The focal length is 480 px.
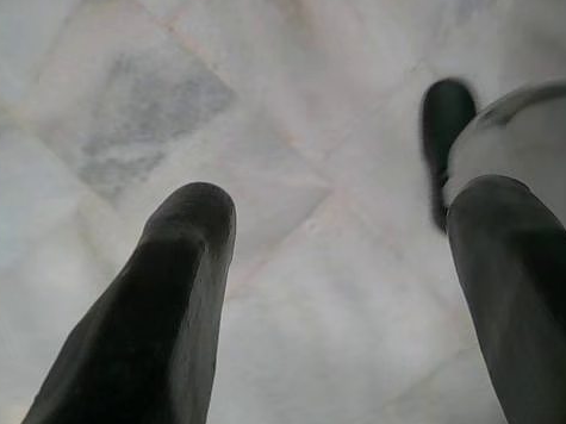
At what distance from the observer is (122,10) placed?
0.609 metres

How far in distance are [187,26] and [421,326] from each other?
0.492 m

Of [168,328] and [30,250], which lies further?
[30,250]

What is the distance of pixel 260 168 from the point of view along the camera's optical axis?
2.007 feet

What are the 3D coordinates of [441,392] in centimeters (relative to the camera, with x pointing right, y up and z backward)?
(21.2, -24.1, -63.1)

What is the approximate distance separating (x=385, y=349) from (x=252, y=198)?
266mm

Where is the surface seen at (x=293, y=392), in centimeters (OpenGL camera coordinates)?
(1.6, -24.8, -66.3)

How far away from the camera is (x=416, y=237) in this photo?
0.596m

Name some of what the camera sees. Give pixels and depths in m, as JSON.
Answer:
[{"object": "marble floor", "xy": [165, 44], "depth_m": 0.611}]

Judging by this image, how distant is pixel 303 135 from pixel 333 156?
47 mm

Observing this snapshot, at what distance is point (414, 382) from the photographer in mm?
629

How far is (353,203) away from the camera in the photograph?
60.2 cm

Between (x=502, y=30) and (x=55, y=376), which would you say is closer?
(x=55, y=376)

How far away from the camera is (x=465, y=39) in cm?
53.4

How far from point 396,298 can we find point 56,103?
532 mm

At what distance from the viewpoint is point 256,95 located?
603 millimetres

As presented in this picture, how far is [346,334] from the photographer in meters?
0.636

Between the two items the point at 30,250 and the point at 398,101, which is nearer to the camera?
the point at 398,101
